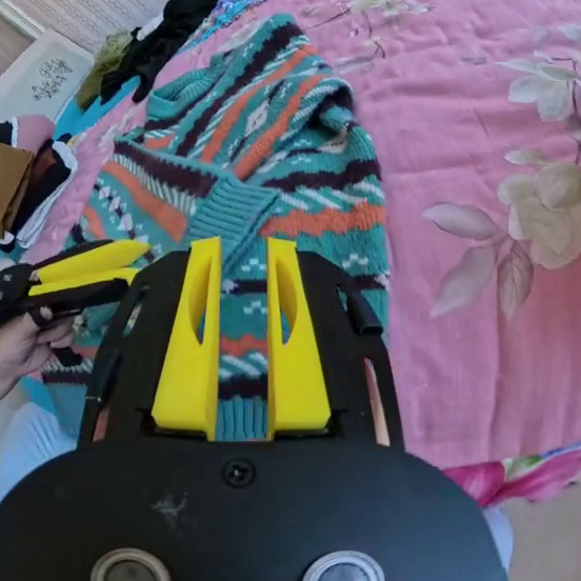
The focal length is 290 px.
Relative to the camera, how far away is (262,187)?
0.843 ft

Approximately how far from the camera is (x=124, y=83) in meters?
0.76

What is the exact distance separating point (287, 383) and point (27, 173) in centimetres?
87.0

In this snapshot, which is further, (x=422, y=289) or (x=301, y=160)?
(x=301, y=160)

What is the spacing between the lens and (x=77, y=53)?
3.777 ft

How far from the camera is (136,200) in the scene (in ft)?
1.25

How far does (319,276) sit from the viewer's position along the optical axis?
0.329ft

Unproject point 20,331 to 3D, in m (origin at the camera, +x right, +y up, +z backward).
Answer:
(-0.219, -0.044, -0.178)

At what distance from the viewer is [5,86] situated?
32.34 inches

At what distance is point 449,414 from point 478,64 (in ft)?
1.05

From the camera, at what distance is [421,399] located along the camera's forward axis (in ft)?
0.61

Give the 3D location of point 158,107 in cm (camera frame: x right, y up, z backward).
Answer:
(-24.8, 34.8, -45.3)

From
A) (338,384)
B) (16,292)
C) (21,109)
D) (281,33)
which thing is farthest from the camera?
(21,109)

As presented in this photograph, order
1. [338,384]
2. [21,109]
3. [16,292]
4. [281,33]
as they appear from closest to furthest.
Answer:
1. [338,384]
2. [16,292]
3. [281,33]
4. [21,109]

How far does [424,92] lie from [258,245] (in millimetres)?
227

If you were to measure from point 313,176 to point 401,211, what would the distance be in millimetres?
83

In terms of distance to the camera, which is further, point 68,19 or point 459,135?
point 68,19

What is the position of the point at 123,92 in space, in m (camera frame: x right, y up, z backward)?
(-0.547, 0.656, -0.726)

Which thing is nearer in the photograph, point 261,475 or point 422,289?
point 261,475

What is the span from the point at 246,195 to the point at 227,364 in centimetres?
15.0

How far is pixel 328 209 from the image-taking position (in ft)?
0.76

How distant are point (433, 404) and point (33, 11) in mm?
2559

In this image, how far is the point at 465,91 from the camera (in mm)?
216
